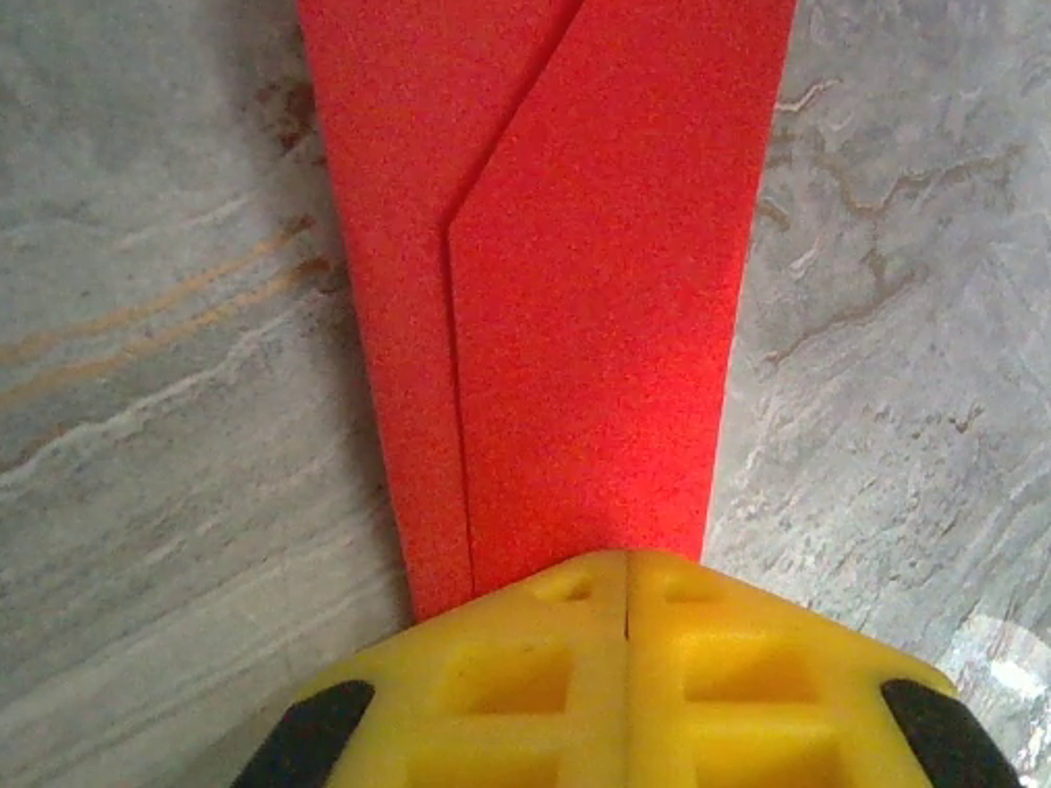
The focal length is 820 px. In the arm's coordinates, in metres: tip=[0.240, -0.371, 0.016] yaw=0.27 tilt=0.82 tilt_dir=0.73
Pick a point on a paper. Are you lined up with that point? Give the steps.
Paper: at (579, 208)
Where the gripper would land if lowered vertically: (600, 587)
Gap right in the picture ≈ -0.009 m
Gap up in the picture ≈ 0.044 m
Picture right, in the arm's axes = (cos(yaw), sin(yaw)) = (cos(0.27), sin(0.27)) = (0.964, 0.267)
Picture up, in the arm's axes = (-sin(yaw), cos(yaw)) = (-0.267, 0.964)
Move = gap right × picture right + gap up × picture up = -0.009 × (0.964, 0.267) + 0.044 × (-0.267, 0.964) = (-0.020, 0.040) m
Goal = tip + move = (0.240, -0.371) + (-0.020, 0.040) = (0.220, -0.331) m
Distance to move = √((-0.020)² + 0.040²) = 0.045 m
Lined up (within 0.02 m)? 0.045 ≥ 0.02, so no
